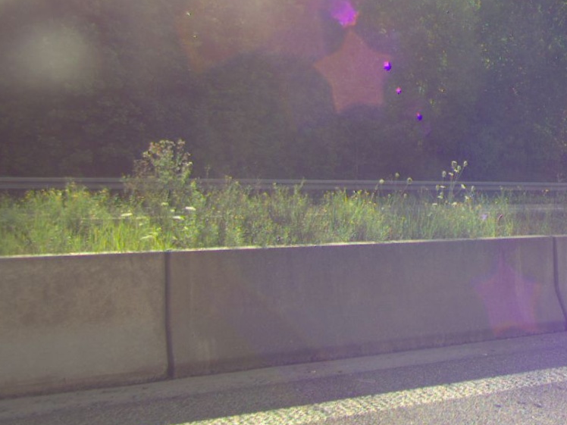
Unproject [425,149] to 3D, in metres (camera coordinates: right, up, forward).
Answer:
(6.22, 2.64, 32.43)

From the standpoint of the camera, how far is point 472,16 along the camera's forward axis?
30.0m

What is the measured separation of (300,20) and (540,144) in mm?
12329

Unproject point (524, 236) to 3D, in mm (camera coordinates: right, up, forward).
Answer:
(2219, -233, 6679)

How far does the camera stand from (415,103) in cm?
2942

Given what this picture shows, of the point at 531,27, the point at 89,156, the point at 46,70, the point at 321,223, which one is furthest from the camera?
the point at 531,27

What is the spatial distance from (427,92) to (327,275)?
81.6 ft

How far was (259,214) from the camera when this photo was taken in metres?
6.40

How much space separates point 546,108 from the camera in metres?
31.9

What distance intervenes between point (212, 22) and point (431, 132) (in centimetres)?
1068

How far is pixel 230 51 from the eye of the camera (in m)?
29.1

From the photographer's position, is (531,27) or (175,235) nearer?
(175,235)

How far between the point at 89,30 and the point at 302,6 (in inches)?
291

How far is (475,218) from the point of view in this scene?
6.76 metres

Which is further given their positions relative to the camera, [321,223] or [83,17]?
[83,17]

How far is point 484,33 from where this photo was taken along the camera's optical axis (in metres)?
31.8

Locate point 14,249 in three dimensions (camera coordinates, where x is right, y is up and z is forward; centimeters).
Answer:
(-187, -24, 598)

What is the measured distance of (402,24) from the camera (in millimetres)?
29035

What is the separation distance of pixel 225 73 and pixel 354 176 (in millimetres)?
6302

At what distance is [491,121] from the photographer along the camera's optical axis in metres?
33.1

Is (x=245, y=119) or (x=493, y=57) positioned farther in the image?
(x=493, y=57)

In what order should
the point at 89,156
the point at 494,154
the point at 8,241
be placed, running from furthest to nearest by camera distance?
the point at 494,154 → the point at 89,156 → the point at 8,241

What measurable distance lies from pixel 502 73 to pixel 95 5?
645 inches
